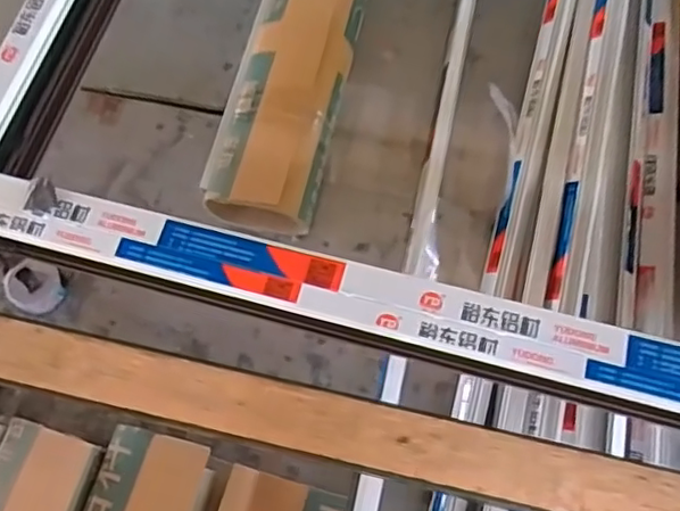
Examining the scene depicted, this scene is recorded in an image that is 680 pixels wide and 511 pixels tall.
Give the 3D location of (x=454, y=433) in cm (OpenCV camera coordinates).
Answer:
(9.2, 14.2, 53.6)

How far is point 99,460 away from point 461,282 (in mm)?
437

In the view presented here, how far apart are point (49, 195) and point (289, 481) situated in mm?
386

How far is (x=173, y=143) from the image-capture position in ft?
2.967

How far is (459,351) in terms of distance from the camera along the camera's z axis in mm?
509

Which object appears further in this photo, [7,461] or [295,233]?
[295,233]

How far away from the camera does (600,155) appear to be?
2.702 feet

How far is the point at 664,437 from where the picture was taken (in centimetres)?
73.0

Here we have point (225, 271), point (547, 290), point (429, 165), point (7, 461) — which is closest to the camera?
point (225, 271)

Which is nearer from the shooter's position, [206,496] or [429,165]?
[206,496]

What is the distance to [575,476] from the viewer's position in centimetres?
52.8

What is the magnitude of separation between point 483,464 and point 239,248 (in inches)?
10.19

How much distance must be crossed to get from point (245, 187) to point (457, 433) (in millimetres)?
397

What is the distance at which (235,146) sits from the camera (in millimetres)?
825

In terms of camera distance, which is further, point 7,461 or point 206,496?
point 206,496

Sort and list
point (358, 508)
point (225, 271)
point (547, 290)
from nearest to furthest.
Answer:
point (225, 271)
point (358, 508)
point (547, 290)

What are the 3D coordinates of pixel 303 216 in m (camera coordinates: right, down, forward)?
(-0.045, -0.047, 0.821)

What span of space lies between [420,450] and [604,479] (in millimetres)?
143

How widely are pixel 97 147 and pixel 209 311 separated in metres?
0.279

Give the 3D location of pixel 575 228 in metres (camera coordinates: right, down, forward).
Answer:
(0.271, -0.031, 0.781)

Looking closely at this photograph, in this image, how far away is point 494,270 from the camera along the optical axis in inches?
30.87

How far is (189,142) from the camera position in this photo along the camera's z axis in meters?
0.906

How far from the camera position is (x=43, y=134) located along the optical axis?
654 millimetres
